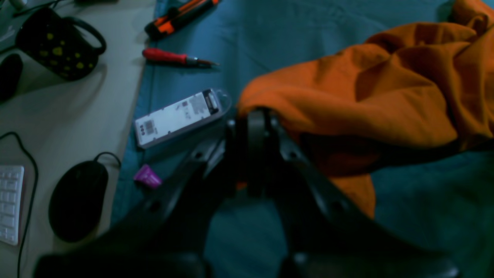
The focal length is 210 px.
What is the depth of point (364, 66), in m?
0.241
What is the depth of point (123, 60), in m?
0.371
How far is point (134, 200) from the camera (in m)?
0.277
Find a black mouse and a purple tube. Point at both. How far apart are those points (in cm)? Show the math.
Black mouse: pixel (78, 196), depth: about 26.6 cm
Purple tube: pixel (144, 177), depth: about 28.4 cm
Gap across the image: about 8.1 cm
Depth gap = 28.4 - 26.6 = 1.8 cm
Straight-line distance = sqrt(gap across the image^2 + depth gap^2) = sqrt(8.1^2 + 1.8^2) = 8.3 cm
